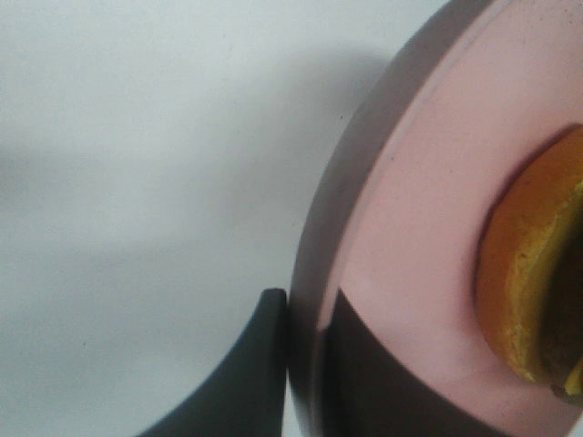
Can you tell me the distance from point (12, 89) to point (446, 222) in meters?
0.156

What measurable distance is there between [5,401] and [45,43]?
5.98 inches

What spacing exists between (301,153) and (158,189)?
76mm

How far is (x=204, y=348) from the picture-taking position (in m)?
0.249

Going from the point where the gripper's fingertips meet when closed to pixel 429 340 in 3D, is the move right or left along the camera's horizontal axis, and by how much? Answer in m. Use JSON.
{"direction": "right", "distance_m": 0.045}

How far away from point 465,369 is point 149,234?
14.2 cm

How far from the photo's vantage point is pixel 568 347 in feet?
0.470

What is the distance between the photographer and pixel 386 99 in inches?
3.63

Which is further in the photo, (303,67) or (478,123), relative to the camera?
(303,67)

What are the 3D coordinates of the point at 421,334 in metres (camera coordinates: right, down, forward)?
(0.042, 0.043, 0.148)

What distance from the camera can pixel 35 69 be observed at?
0.540 ft

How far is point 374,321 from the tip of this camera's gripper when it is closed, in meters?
0.028

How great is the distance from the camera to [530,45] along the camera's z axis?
123 mm

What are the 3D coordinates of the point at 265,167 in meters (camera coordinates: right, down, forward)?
(-0.014, -0.018, 0.231)

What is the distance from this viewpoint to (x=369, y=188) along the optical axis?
0.278ft

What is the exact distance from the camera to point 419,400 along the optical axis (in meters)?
0.071

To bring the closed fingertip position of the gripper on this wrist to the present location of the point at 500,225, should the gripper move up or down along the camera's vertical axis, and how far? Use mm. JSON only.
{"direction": "up", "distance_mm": 24}

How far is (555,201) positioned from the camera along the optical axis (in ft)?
0.458

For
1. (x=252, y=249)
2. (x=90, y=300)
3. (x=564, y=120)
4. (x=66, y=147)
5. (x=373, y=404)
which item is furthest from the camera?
(x=252, y=249)

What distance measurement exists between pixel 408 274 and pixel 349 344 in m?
0.056

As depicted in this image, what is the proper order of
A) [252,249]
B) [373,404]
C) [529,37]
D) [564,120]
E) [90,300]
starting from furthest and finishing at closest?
[252,249] → [90,300] → [564,120] → [529,37] → [373,404]

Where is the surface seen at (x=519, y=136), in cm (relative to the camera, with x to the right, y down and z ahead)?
(7.0, -2.0, 14.1)

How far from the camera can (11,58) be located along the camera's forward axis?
160mm

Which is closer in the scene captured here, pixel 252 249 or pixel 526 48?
pixel 526 48

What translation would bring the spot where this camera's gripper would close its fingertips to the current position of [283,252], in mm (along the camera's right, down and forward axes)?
(-5, -2, 136)

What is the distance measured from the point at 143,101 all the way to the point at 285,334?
0.128 meters

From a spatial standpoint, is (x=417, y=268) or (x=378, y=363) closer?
(x=378, y=363)
